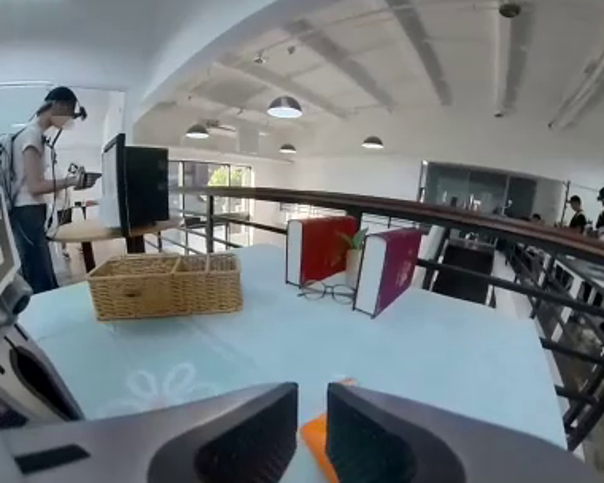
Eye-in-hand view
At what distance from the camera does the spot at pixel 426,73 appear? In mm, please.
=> Around 3716 mm.
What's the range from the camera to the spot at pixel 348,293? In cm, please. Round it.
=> About 58 cm.
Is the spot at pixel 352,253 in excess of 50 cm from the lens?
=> yes
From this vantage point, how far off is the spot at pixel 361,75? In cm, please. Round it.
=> It's about 410 cm away.
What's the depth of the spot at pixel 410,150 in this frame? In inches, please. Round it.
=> Somewhere near 208 in.
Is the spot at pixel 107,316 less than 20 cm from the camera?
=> no
